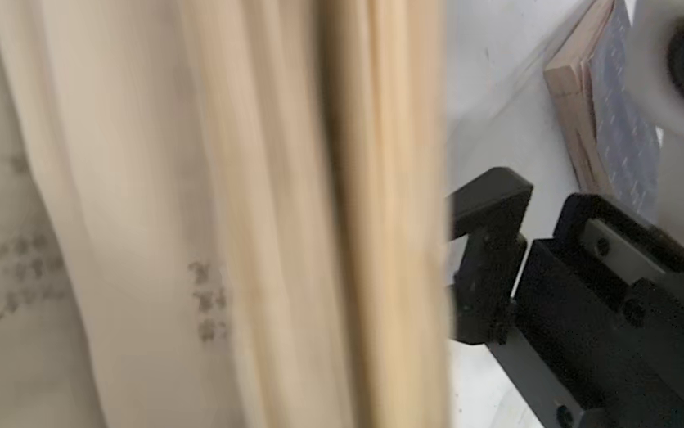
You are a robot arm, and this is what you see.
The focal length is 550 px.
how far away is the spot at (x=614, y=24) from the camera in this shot about 0.39 meters
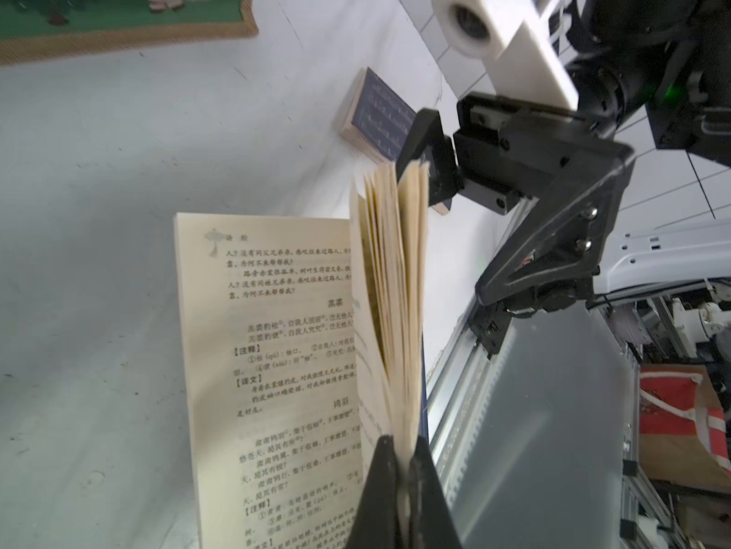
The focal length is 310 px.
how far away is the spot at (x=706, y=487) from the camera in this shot about 0.67 meters
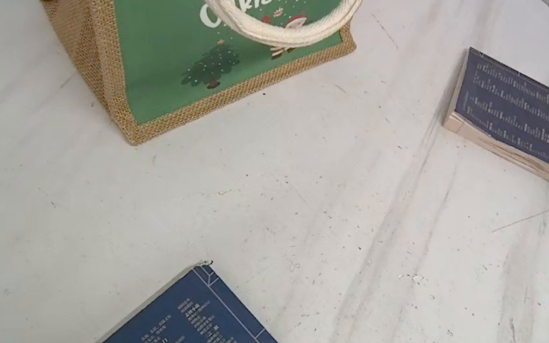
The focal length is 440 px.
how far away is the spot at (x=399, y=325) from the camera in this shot about 0.33 meters
